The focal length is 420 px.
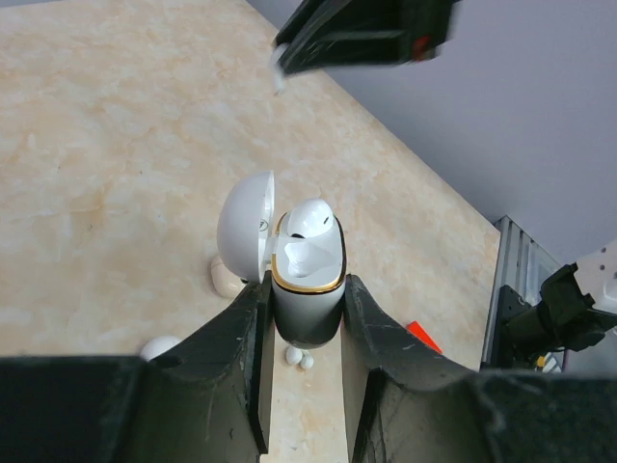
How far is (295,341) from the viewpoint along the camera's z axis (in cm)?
12.7

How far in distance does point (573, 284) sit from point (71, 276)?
551mm

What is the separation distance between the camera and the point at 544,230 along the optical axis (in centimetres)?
82.9

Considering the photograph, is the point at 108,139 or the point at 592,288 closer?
the point at 108,139

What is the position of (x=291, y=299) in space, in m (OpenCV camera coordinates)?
(-0.005, 0.019, 0.118)

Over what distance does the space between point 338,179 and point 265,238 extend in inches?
19.49

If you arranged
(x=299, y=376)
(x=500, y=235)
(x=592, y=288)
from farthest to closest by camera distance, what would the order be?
(x=500, y=235) > (x=592, y=288) > (x=299, y=376)

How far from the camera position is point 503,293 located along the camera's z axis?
2.167 feet

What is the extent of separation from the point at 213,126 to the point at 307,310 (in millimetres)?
452

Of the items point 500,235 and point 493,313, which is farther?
point 500,235

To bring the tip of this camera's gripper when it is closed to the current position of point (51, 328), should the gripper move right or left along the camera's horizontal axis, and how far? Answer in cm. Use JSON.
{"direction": "left", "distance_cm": 19.1}

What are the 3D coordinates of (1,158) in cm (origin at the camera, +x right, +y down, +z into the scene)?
(-26.8, -6.4, 35.8)

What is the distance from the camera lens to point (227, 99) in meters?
0.572

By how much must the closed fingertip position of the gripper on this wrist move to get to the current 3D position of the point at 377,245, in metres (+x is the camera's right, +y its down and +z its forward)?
(0.095, 0.000, 0.422)

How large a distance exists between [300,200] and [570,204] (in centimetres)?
56.0

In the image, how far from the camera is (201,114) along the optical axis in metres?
0.529

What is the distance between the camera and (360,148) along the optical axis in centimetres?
69.1

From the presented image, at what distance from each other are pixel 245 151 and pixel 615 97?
601 millimetres

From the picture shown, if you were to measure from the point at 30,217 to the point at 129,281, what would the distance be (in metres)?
0.096

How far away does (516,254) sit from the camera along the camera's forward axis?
774 millimetres

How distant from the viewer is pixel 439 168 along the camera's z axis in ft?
2.793

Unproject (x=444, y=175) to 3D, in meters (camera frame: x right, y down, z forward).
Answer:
(0.279, -0.116, 0.854)

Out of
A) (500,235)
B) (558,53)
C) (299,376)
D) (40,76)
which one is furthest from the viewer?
(500,235)

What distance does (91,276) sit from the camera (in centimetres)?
34.3

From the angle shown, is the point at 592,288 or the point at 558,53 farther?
the point at 558,53

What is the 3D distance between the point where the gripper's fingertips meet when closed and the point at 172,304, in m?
0.254

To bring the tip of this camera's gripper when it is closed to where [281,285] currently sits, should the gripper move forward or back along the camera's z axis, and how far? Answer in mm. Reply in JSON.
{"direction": "back", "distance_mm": 31}
